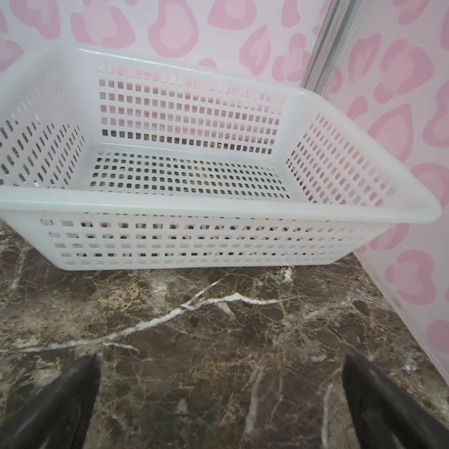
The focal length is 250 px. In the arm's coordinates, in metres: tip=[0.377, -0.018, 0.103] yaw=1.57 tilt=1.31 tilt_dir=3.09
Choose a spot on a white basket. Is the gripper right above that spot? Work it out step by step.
White basket: at (268, 183)
Spot straight below the gripper: (190, 430)
Offset right in the picture ≈ 0.089 m
Offset up in the picture ≈ 0.268 m
Picture right, in the arm's axes = (cos(yaw), sin(yaw)) = (cos(1.57), sin(1.57)) = (0.001, 1.000)
Picture up, in the arm's axes = (-sin(yaw), cos(yaw)) = (-1.000, 0.001)
Move = offset right × picture right + offset up × picture up = 0.089 × (0.001, 1.000) + 0.268 × (-1.000, 0.001) = (-0.268, 0.089) m
New position = tip + move = (0.377, -0.018) + (-0.268, 0.089) = (0.109, 0.071) m
Distance to move = √((-0.268)² + 0.089²) = 0.282 m
Lined up (within 0.02 m)? 0.282 ≥ 0.02, so no
